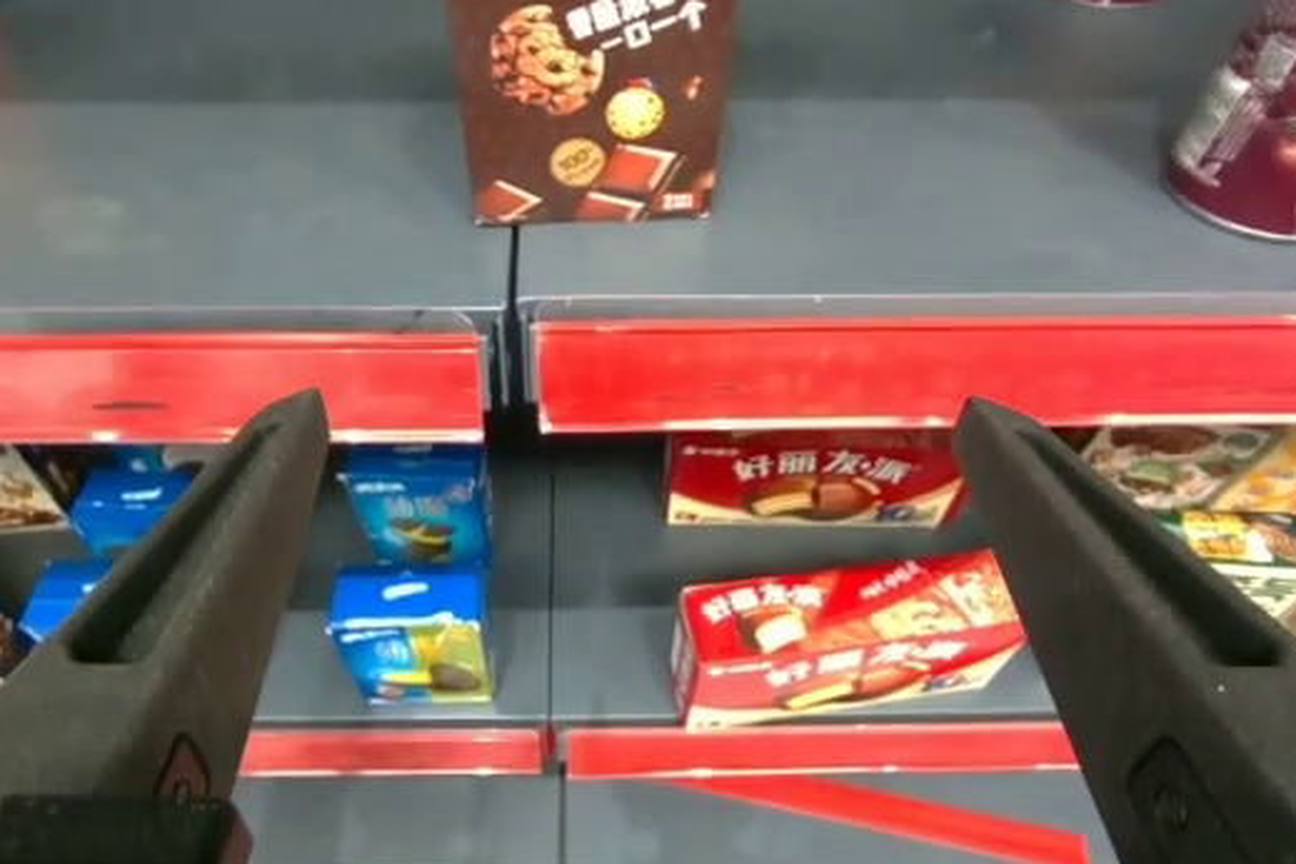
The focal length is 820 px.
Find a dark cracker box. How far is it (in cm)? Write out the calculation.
Pixel: (595, 73)
Edge pixels: (463, 109), (722, 109)
Apparent size = 722 - 463 = 259 px
Actual size ~ 9.0 cm
Distance = focal length * actual size / apparent size = 820 * 9.0 / 259 = 28.5 cm
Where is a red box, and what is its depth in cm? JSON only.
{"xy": [860, 478], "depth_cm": 67.0}
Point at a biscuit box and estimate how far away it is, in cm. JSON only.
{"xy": [837, 640], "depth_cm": 54.3}
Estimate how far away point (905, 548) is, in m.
0.706
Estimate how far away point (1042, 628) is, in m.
0.101
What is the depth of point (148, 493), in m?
0.601
